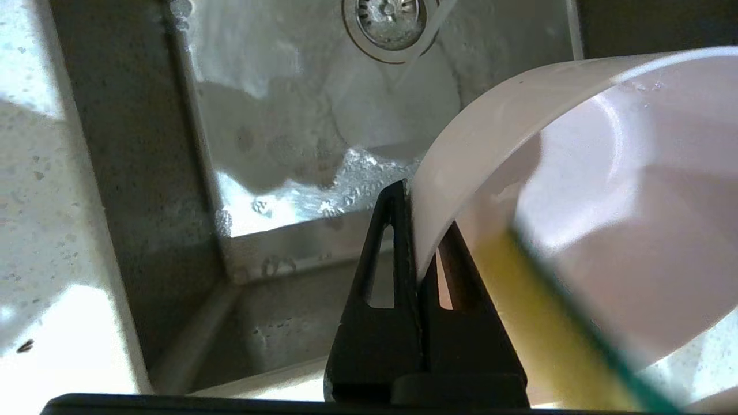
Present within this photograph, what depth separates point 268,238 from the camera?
0.41 metres

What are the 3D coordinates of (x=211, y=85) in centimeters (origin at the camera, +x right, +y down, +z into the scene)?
(-16.8, -13.3, 39.7)

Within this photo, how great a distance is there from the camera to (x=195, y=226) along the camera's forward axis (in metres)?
0.34

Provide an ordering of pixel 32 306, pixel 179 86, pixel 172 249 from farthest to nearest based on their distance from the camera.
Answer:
pixel 179 86, pixel 172 249, pixel 32 306

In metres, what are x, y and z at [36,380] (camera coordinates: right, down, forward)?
(-0.165, 0.085, 0.184)

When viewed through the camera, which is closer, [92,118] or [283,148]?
[92,118]

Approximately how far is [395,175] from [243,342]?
9.91 inches

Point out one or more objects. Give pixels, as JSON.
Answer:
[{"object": "pink bowl", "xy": [635, 173]}, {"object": "sponge", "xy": [548, 322]}]

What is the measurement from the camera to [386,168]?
17.24 inches

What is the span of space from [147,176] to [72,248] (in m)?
0.09

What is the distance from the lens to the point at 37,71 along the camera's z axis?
180 mm

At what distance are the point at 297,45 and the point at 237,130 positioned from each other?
0.12 m

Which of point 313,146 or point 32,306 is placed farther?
point 313,146

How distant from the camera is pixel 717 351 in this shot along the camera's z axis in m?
0.27

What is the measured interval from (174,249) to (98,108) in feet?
0.36

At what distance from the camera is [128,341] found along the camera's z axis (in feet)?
0.64

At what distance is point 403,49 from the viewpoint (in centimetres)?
44.1

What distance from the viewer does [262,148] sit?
40.9 centimetres
